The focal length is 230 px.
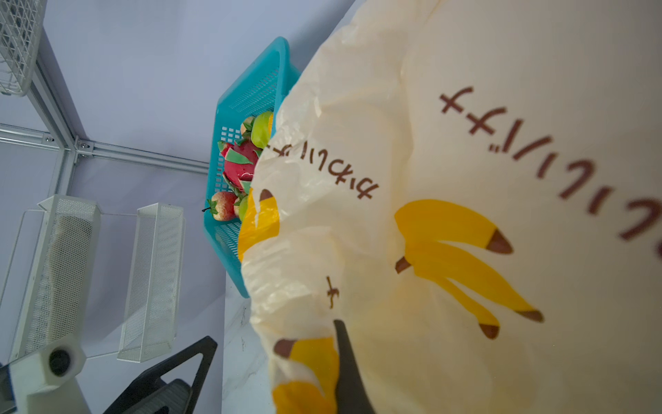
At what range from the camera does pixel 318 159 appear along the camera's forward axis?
0.137 meters

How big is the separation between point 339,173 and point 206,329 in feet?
2.493

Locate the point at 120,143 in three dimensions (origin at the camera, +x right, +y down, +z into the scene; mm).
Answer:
(-568, -147, 638)

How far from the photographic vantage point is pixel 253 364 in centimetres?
47.7

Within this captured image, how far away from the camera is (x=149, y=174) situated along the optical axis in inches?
27.55

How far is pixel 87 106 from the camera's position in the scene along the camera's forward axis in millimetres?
500

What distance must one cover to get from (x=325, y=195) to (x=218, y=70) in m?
0.430

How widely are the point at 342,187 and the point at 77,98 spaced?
0.657m

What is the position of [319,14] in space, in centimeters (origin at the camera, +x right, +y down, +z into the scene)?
(-1.1, -26.0, 34.7)

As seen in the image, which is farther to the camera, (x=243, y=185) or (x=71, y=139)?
(x=71, y=139)

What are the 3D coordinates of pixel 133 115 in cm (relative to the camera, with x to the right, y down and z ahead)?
(-44.8, -18.5, 53.9)

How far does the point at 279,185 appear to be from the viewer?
0.139m

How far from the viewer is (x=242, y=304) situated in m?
0.571

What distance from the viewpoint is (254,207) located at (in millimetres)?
142

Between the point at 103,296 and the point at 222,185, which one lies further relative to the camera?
the point at 103,296

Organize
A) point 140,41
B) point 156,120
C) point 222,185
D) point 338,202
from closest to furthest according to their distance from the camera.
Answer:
point 338,202, point 140,41, point 222,185, point 156,120

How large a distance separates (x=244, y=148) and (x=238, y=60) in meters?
0.146

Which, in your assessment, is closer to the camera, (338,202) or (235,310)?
(338,202)

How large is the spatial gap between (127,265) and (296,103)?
718 millimetres

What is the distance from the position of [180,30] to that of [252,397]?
0.632m

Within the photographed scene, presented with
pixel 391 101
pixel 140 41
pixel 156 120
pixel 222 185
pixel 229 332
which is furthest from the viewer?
pixel 229 332

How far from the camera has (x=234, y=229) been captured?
461mm

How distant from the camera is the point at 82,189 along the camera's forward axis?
23.79 inches
